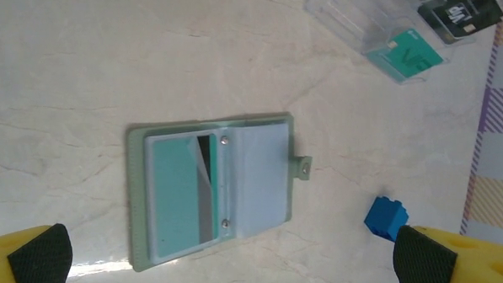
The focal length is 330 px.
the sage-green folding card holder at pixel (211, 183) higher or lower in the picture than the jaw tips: higher
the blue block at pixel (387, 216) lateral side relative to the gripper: right
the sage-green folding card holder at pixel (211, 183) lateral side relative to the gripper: left
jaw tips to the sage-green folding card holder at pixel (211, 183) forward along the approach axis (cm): 14.4
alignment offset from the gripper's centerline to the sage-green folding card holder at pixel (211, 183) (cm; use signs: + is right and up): (-1.5, -8.7)
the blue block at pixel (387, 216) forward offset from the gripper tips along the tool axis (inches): 9.2
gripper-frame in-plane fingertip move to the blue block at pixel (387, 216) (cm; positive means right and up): (18.9, -20.6)
